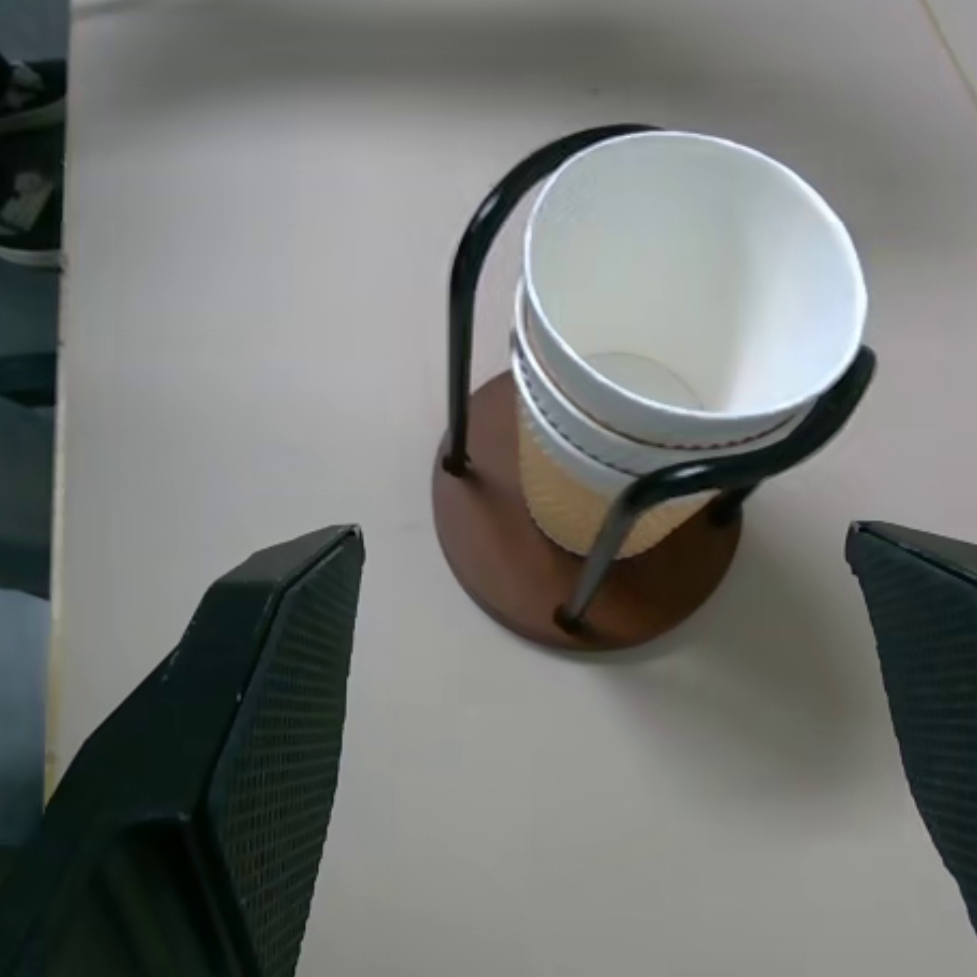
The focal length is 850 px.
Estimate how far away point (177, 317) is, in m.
0.316
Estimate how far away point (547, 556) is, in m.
0.279
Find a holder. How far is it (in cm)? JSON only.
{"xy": [663, 590], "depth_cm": 27.9}
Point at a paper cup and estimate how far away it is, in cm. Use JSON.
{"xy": [696, 295], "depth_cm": 21.8}
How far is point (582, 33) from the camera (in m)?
0.388
